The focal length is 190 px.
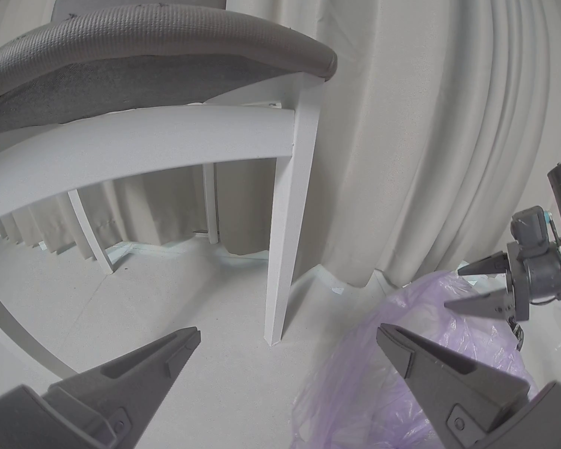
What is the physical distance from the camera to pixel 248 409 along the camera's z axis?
0.235 meters

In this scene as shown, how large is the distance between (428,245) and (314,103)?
1.471ft

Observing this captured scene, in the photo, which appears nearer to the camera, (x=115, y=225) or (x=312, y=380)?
(x=312, y=380)

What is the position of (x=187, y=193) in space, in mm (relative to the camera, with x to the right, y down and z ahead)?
(-269, -92, 528)

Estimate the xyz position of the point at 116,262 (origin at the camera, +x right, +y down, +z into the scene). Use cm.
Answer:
(-50.1, 10.8, 47.3)

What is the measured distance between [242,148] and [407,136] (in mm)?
317

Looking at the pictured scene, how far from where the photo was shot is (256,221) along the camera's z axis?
1.646 ft

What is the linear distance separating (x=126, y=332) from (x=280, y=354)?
0.335 metres

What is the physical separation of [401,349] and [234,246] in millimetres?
496

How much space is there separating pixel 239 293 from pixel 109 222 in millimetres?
453

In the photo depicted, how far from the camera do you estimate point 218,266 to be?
521 mm

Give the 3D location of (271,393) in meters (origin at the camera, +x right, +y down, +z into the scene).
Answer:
(-0.016, 0.292, 0.263)

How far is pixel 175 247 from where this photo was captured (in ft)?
1.863

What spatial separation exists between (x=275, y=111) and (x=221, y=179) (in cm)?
35.1

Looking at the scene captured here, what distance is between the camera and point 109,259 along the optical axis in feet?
1.397

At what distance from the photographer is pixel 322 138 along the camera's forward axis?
31.1cm

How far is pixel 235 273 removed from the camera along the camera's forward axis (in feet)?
1.663

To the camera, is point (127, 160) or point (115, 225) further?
point (115, 225)

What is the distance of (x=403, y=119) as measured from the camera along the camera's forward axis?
287 mm

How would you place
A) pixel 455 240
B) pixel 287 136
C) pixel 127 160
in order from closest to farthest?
pixel 127 160 < pixel 287 136 < pixel 455 240

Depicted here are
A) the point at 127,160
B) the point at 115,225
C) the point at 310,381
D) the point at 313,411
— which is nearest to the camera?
the point at 127,160

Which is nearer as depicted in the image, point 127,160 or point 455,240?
point 127,160

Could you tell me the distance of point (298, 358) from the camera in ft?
1.061
